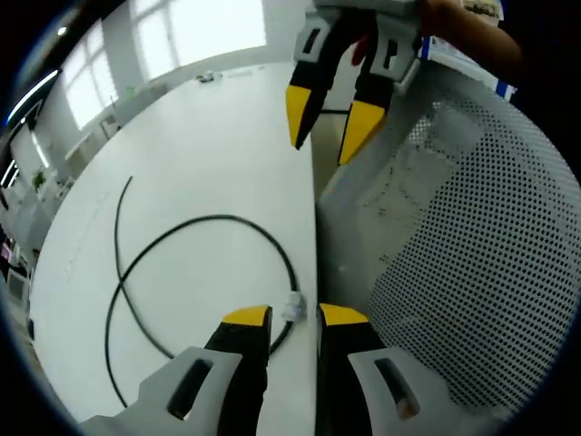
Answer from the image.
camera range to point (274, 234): 25.2 centimetres
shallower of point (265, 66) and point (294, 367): point (294, 367)
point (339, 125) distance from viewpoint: 189.2 centimetres
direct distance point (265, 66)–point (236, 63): 94.1 centimetres
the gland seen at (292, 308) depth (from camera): 18.4 centimetres
